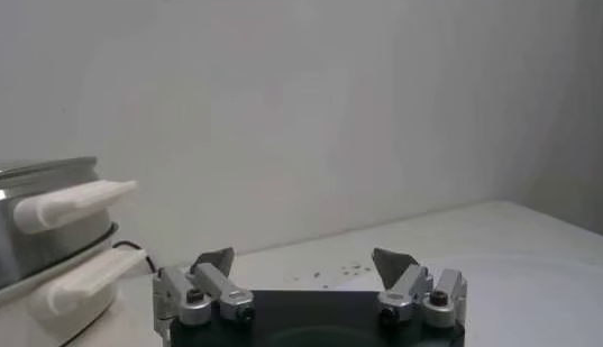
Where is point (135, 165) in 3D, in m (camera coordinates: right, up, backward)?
(-0.289, 0.014, -0.635)

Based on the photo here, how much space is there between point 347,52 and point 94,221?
0.455 metres

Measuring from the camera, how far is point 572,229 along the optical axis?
468 millimetres

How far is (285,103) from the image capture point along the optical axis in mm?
614

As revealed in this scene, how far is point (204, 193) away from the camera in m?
0.636

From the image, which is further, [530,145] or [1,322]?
[530,145]

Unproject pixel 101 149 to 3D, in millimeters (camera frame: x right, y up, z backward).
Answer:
(-349, 41, -633)

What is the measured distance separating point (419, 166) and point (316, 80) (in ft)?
0.737

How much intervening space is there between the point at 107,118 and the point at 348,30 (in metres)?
0.433

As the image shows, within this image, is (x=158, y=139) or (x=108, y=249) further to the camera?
(x=158, y=139)

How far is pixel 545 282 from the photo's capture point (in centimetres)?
37.0

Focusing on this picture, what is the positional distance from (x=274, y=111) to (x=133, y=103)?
0.244 m

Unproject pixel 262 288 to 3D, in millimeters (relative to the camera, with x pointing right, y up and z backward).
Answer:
(-53, -152, -492)

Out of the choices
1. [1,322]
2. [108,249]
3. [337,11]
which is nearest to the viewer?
[1,322]

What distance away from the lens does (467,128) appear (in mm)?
627

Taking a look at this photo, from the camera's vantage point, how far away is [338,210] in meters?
0.636

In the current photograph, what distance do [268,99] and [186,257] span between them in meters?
0.311

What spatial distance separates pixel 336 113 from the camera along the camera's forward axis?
61.6cm

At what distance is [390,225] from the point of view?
2.058ft

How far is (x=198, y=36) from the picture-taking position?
0.609 meters

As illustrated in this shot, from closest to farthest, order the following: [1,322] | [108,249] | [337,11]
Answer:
[1,322] → [108,249] → [337,11]

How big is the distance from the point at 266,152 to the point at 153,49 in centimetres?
25.7
